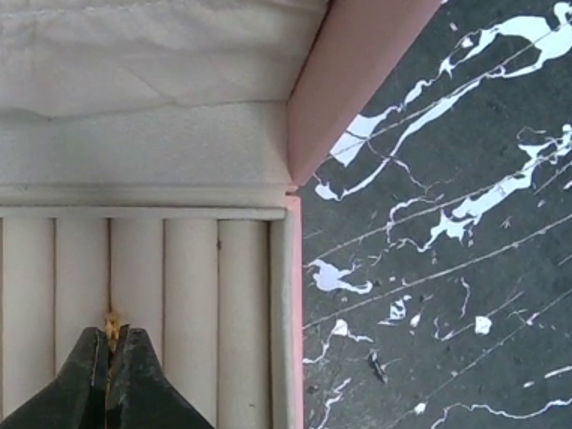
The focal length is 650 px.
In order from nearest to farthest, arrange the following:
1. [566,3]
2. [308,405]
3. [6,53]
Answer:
[6,53] → [308,405] → [566,3]

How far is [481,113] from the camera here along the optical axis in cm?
24.4

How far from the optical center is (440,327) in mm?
239

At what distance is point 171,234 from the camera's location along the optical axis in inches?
6.17

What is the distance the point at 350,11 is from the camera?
0.103 m

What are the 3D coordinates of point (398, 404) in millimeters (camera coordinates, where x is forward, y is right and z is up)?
(236, 38, -67)

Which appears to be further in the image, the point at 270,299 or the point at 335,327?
the point at 335,327

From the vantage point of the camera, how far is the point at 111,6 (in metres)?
0.100

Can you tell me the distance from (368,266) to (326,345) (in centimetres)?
3.1

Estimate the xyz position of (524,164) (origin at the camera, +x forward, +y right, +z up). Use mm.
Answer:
(246, 79, 16)

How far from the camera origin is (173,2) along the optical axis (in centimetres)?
10.2

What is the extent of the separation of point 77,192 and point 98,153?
0.010 metres

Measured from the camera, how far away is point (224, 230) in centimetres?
15.9

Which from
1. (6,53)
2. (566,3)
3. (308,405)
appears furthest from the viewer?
(566,3)

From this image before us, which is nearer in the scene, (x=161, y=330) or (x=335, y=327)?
(x=161, y=330)

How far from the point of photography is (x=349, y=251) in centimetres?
23.4

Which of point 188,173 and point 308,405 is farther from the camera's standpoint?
point 308,405

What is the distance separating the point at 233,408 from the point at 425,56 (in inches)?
5.67

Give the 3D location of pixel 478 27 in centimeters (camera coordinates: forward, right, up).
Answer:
(24.5, 6.3, 6.3)

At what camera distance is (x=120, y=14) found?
0.332 feet

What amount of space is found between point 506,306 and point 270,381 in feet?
0.382

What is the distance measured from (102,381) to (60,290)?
0.055 metres

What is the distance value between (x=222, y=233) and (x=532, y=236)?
0.131 meters
